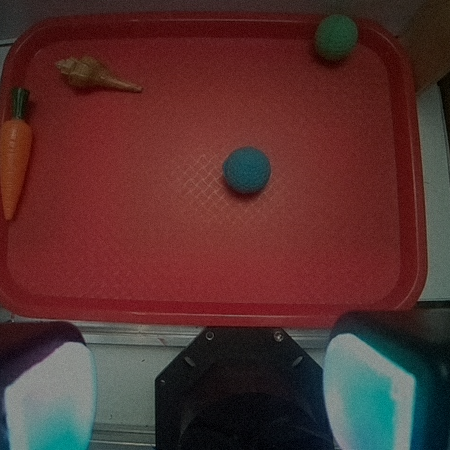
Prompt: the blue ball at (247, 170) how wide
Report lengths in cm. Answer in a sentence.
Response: For the blue ball at (247, 170), the width is 4.1cm.

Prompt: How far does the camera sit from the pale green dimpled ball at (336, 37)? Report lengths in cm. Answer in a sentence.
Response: The pale green dimpled ball at (336, 37) sits 28.4cm from the camera.

